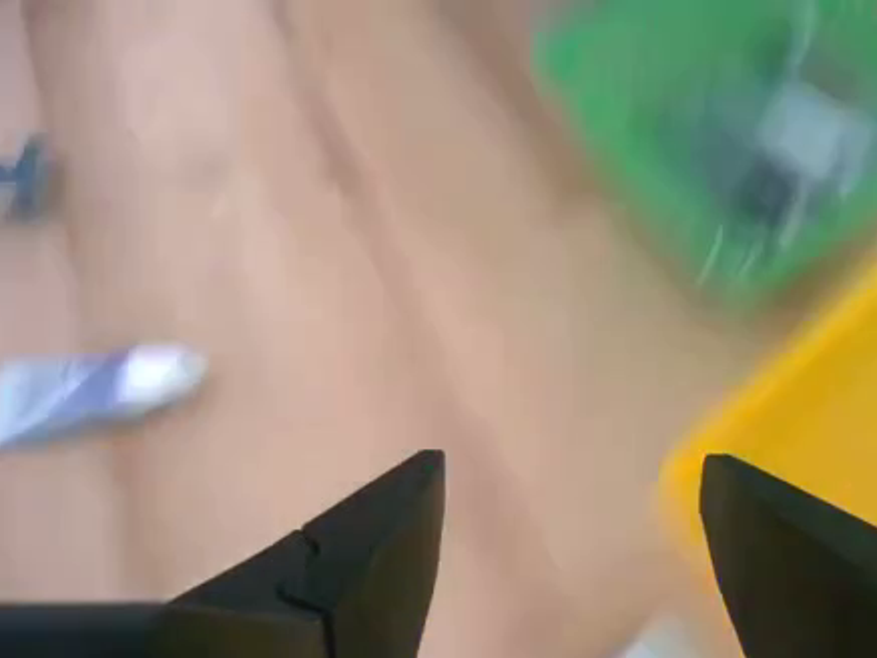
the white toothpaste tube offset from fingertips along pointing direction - 13.7 cm.
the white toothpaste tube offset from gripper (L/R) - Left: 19.6 cm.
